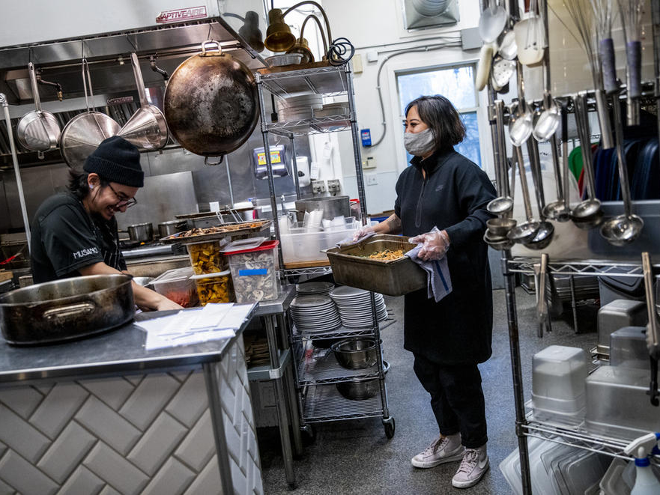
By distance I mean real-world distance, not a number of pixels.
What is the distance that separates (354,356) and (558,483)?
143cm

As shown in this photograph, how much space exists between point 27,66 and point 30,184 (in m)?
2.29

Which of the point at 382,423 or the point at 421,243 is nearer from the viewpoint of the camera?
the point at 421,243

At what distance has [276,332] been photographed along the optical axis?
9.51 feet

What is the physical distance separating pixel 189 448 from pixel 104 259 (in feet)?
4.11

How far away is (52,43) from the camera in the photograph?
3.21 meters

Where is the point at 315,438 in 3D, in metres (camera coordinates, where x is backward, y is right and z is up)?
(-3.04, -0.08, -1.05)

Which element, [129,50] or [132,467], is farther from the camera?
[129,50]

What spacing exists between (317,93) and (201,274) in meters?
1.37

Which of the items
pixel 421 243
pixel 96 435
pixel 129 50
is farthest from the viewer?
pixel 129 50

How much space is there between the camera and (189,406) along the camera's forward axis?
142cm

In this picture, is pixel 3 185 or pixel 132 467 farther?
pixel 3 185

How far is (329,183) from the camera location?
600cm

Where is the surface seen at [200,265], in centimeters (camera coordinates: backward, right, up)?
(-257, -60, -8)

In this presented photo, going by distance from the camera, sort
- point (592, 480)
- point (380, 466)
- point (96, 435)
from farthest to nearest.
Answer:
point (380, 466) > point (592, 480) > point (96, 435)

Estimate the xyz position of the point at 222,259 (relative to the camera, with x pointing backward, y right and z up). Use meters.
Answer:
(-2.61, -0.51, -0.06)

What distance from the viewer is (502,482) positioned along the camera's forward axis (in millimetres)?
2433

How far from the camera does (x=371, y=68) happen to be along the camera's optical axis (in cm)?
632

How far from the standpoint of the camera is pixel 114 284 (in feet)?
5.76

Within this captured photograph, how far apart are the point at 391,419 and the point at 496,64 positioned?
194 centimetres

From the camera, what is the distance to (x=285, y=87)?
10.1 ft

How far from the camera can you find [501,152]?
173 centimetres

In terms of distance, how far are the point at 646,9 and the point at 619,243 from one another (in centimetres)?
61
